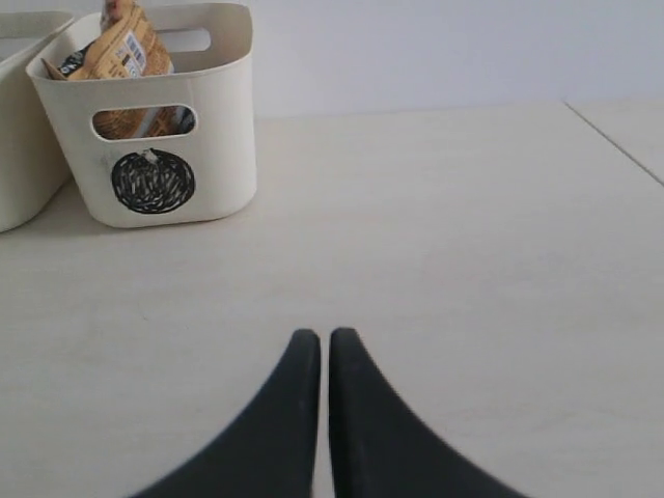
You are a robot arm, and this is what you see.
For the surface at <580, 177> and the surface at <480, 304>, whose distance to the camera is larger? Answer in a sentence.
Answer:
Of the surface at <580, 177> and the surface at <480, 304>, the more distant from the viewpoint is the surface at <580, 177>.
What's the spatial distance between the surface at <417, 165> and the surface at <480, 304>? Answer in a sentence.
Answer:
Between the surface at <417, 165> and the surface at <480, 304>, the distance is 0.22 metres.
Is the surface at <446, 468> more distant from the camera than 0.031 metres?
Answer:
Yes.
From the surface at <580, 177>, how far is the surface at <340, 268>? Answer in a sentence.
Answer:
A straight line from the surface at <580, 177> to the surface at <340, 268> would be 0.27 metres long.
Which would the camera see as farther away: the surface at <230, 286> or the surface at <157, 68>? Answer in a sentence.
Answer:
Of the two, the surface at <230, 286> and the surface at <157, 68>, the farther is the surface at <157, 68>.
